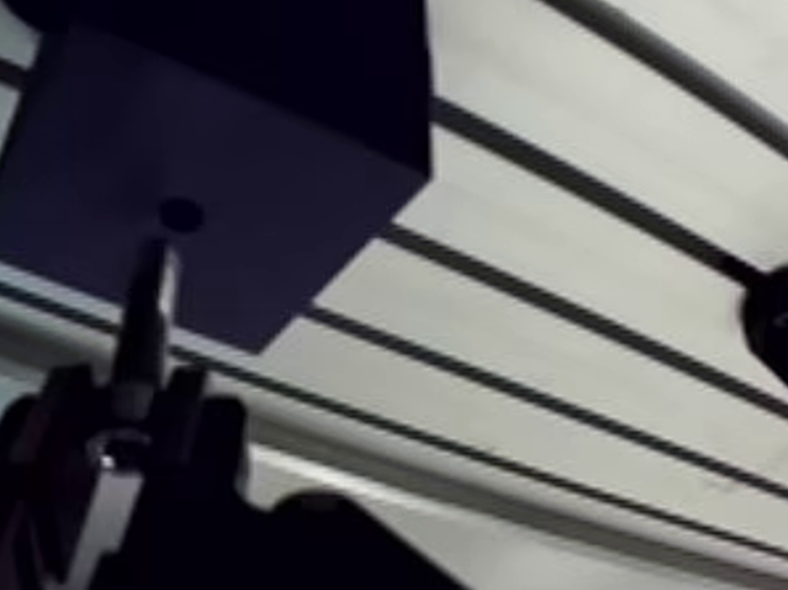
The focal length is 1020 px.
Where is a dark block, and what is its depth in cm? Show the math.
Location: (226, 99)
Endpoints: (46, 38), (426, 178)
Span in pixels = √((426 - 46)² + (178 - 38)²) = 405 px
True span ≈ 7.6 cm
Distance = focal length · true span / span in pixels = 1020 · 7.6 / 405 = 19.1 cm
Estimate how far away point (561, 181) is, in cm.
29.5
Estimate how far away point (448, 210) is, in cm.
30.3
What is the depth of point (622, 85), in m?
0.26
